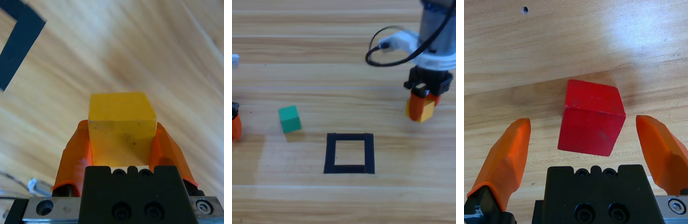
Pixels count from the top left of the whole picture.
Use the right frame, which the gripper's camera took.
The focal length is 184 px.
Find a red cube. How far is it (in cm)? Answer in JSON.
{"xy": [592, 118], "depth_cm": 11.9}
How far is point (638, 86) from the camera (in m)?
0.149
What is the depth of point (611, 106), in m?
0.124
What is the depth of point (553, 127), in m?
0.178
